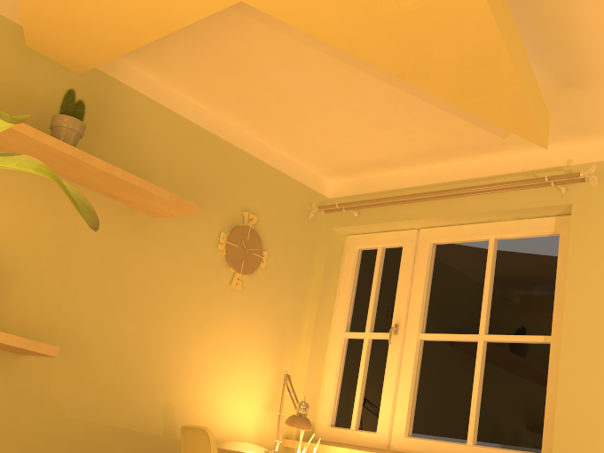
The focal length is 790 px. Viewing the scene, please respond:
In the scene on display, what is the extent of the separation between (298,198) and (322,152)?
342mm

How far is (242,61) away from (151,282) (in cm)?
114

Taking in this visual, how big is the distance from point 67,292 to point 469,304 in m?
2.02

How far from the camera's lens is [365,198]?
4.64m

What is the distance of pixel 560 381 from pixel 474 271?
832 millimetres

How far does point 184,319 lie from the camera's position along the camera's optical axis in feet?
12.9

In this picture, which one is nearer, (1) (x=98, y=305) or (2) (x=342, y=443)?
(1) (x=98, y=305)

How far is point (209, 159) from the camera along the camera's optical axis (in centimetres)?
414

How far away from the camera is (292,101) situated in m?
3.89

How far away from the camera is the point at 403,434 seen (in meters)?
4.07

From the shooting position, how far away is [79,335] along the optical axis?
3.48 metres

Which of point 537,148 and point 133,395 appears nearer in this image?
point 133,395

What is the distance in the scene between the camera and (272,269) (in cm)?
443

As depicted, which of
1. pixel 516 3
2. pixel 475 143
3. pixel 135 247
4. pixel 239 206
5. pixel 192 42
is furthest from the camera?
pixel 239 206

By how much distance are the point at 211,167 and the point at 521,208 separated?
1590 millimetres

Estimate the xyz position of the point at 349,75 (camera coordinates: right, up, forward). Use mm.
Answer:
(210, 677, 3553)

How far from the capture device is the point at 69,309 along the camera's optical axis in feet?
11.4

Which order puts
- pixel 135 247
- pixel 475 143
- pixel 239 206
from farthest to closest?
pixel 239 206 > pixel 475 143 > pixel 135 247

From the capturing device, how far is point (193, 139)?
4.07 meters

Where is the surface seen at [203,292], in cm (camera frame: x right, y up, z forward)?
(-51, -34, 404)

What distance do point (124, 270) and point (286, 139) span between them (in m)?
1.21

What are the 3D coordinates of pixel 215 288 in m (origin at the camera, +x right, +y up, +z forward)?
(-0.45, -0.33, 4.10)

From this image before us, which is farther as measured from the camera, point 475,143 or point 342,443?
point 342,443
